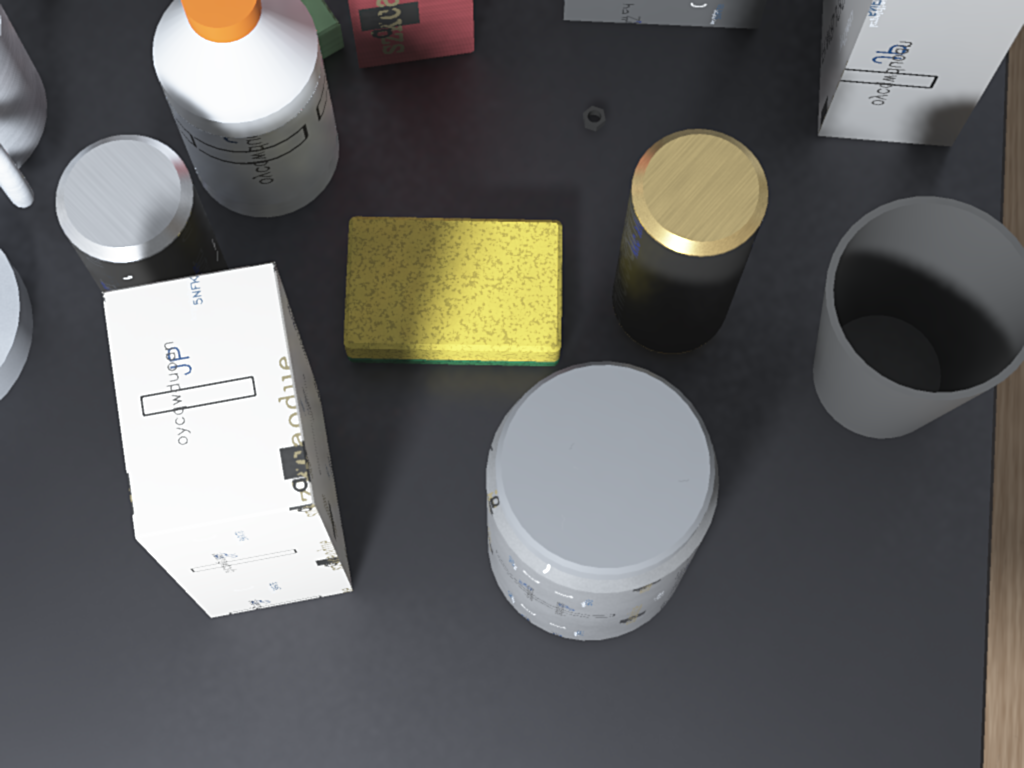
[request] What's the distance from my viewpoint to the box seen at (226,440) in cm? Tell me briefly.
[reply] The depth is 62.9 cm.
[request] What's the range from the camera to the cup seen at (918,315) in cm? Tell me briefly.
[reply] Roughly 80.9 cm.
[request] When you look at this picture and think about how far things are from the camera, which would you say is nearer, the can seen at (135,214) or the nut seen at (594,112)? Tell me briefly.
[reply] It's the can.
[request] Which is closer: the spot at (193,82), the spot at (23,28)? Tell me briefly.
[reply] That would be the spot at (193,82).
